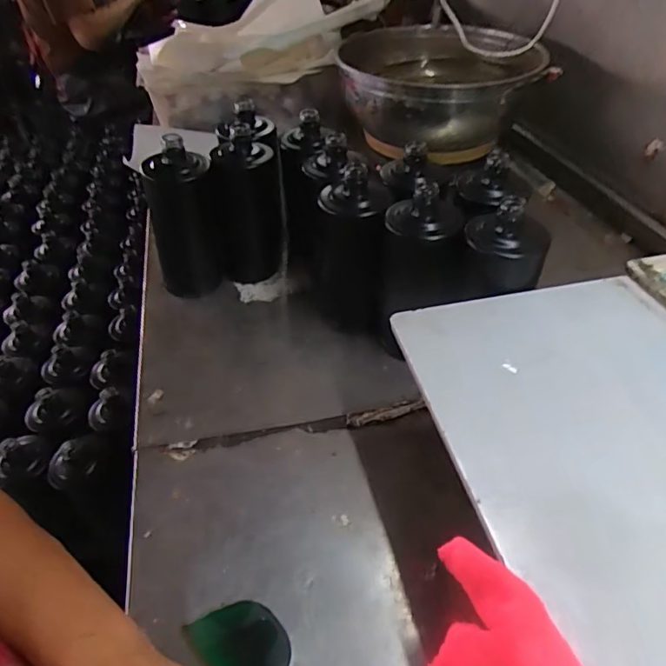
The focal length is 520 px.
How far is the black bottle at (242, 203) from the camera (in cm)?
67.4
